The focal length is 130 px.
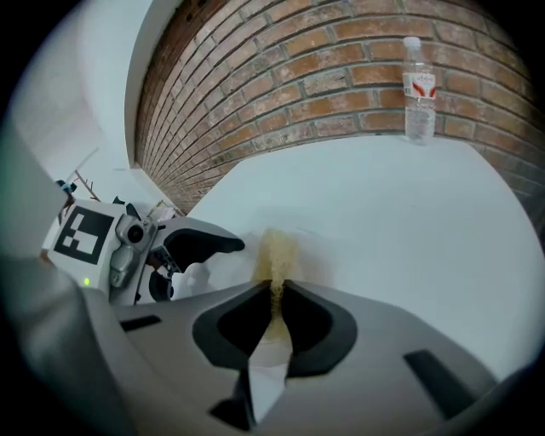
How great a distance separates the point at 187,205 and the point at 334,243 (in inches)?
73.66

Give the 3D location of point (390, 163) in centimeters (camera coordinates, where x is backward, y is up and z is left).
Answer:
(-17.7, 9.9, -20.6)

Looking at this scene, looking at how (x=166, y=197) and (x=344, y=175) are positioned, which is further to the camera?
(x=166, y=197)

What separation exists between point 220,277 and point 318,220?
158 millimetres

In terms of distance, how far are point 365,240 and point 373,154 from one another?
0.210 metres

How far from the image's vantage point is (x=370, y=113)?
227 millimetres

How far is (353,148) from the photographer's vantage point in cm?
25.6

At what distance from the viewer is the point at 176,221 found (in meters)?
0.134

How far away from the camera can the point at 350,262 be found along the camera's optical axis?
0.115m

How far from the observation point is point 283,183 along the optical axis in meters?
0.267

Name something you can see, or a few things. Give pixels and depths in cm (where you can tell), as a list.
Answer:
- plate (205, 277): 17.4 cm
- brick wall (324, 77)
- sponge (274, 256)
- clear water bottle (419, 89)

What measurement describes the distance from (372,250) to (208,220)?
0.326 meters

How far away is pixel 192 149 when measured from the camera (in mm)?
619

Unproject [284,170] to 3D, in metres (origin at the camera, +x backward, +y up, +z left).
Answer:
(-0.305, 0.117, -0.020)

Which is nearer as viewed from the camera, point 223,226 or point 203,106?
point 223,226

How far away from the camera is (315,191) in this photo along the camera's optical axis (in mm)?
209

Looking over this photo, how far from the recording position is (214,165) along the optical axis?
65.6cm

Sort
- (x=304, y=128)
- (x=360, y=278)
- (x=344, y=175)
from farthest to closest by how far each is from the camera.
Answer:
1. (x=304, y=128)
2. (x=344, y=175)
3. (x=360, y=278)
